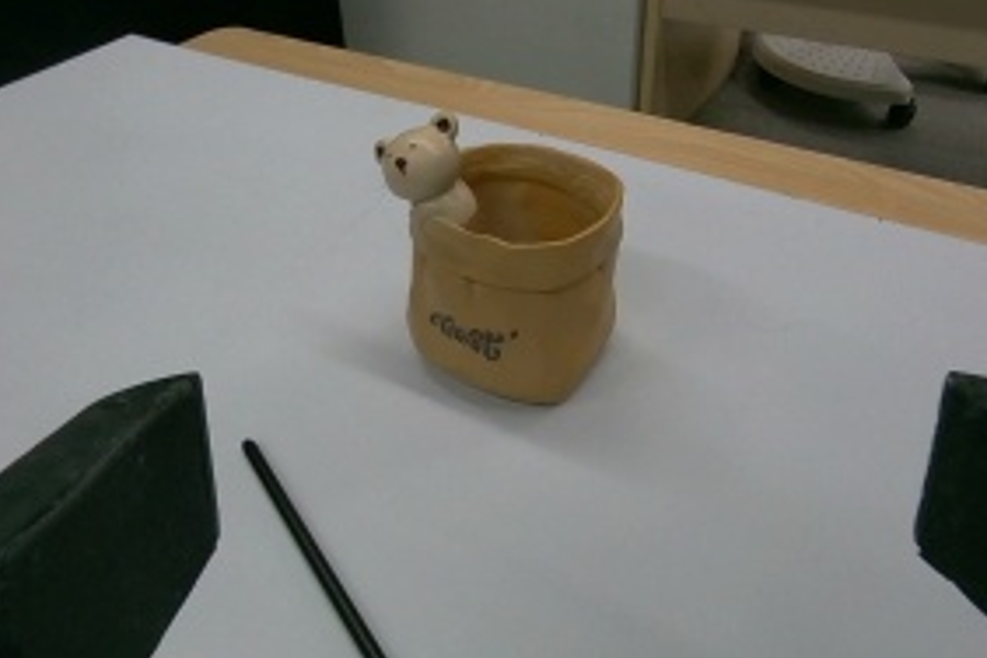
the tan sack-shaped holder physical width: 72 millimetres
